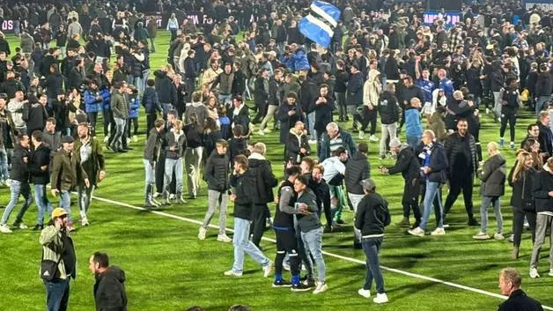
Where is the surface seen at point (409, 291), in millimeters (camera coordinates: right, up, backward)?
(1861, -1910, -20358)

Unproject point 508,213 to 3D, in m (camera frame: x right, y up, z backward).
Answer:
(4.25, -1.06, -26.65)

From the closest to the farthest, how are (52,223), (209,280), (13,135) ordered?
(52,223) → (209,280) → (13,135)

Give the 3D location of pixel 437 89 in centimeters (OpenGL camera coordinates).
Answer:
(364, 150, -3275)

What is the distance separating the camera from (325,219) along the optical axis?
2454 cm

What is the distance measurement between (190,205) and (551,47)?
849 inches

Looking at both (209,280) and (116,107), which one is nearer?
(209,280)

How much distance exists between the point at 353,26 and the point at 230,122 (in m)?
24.6

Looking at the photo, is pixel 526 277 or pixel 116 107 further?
pixel 116 107

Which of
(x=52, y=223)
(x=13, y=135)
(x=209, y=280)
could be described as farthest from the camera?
(x=13, y=135)

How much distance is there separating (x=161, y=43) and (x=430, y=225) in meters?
36.8

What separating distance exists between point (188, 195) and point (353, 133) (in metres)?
9.15

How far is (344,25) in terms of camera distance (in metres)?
56.9

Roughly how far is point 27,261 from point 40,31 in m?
28.8

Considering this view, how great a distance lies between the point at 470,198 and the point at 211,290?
6.14 metres

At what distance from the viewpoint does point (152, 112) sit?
3209 centimetres

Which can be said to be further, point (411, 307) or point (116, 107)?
point (116, 107)

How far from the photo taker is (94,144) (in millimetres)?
24632

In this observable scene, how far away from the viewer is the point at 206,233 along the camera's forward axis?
23.9 meters

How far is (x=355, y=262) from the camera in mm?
21884

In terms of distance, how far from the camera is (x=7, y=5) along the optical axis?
2539 inches

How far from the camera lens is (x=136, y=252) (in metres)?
22.7

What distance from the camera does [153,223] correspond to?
25.0 m
